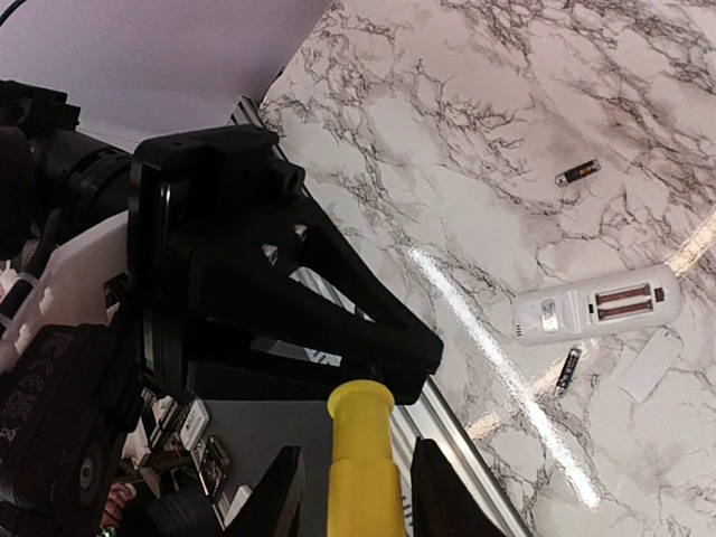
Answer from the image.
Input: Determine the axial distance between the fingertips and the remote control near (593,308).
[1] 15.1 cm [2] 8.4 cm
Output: [1]
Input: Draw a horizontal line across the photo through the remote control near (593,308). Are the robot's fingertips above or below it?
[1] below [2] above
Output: [1]
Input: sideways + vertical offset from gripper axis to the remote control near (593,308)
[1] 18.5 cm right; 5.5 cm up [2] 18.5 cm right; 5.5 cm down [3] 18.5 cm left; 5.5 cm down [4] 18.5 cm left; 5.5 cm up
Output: [2]
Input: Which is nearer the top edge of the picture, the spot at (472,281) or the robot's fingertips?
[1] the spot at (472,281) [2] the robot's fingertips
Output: [1]
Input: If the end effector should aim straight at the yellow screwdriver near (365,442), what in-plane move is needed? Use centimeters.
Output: 0.2 cm right; 1.1 cm up
